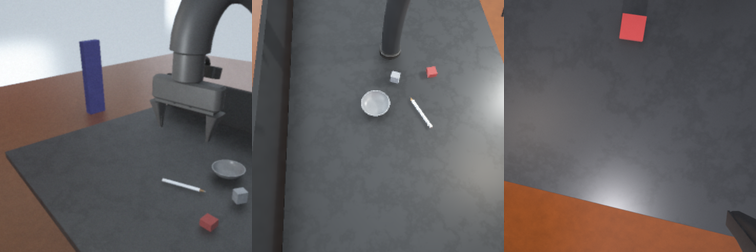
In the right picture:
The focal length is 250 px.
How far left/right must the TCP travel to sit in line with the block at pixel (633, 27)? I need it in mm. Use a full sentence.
Laterally, the block at pixel (633, 27) lies away from the gripper tips by 26 millimeters to the right.
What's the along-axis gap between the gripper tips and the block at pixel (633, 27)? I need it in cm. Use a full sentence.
In the gripper's forward direction, the gap from the tips to the block at pixel (633, 27) measures 27.3 centimeters.
